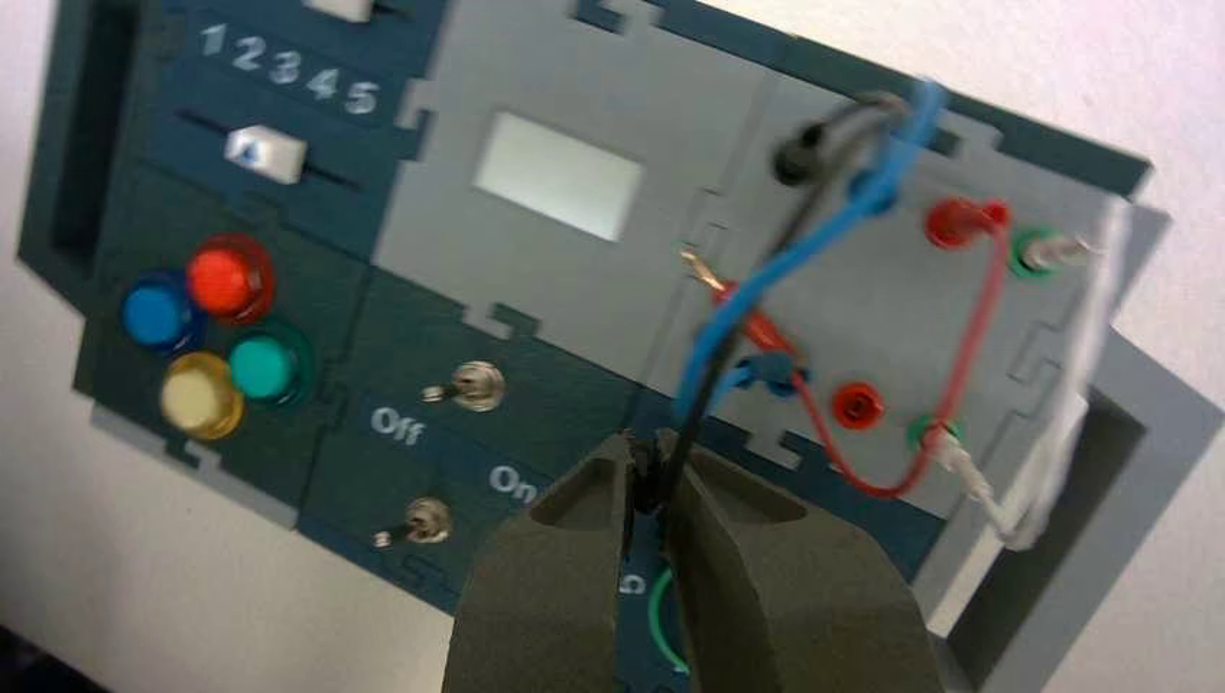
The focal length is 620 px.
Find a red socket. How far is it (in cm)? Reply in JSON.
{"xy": [857, 403], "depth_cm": 18.0}
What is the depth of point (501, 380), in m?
0.204
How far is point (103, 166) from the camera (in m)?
0.238
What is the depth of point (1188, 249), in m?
0.230
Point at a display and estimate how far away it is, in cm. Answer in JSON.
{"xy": [561, 176], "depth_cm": 19.0}
